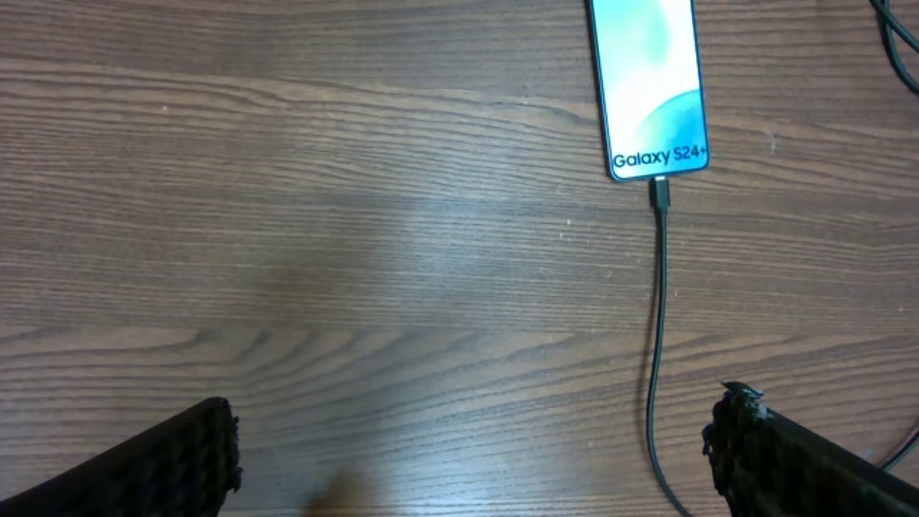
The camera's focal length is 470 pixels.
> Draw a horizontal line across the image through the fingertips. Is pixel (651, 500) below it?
yes
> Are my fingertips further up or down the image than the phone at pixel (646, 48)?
down
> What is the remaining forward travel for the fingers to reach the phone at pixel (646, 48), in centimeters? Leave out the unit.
28.5
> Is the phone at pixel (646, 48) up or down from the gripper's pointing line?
up
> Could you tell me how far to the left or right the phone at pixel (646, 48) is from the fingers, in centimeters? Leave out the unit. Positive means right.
+13.0
